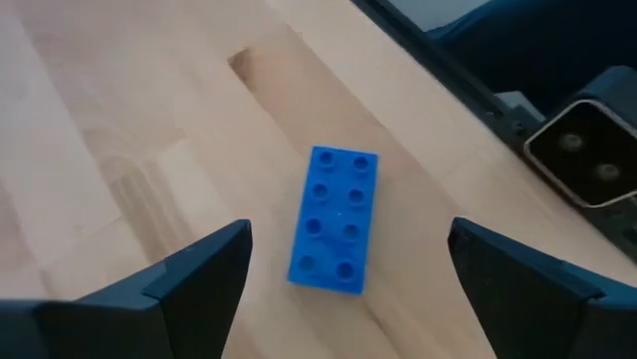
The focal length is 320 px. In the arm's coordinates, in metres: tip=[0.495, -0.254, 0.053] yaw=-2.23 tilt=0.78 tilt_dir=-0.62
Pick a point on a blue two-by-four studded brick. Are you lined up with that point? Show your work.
Blue two-by-four studded brick: at (328, 262)
Where the gripper would land, going straight down: (348, 256)
Gap right in the image ≈ -0.008 m
Gap up in the image ≈ -0.003 m
Image right, in the arm's axes = (cos(yaw), sin(yaw)) = (cos(-2.23), sin(-2.23)) = (-0.612, -0.790)
Image up, in the arm's axes = (-sin(yaw), cos(yaw)) = (0.790, -0.612)
Move = gap right × image right + gap up × image up = -0.008 × (-0.612, -0.790) + (-0.003) × (0.790, -0.612) = (0.003, 0.008) m
New position = tip + move = (0.495, -0.254) + (0.003, 0.008) = (0.498, -0.246) m
Length of the move = √(0.003² + 0.008²) = 0.009 m
Lined up (within 0.02 m)? 0.009 < 0.02, so yes
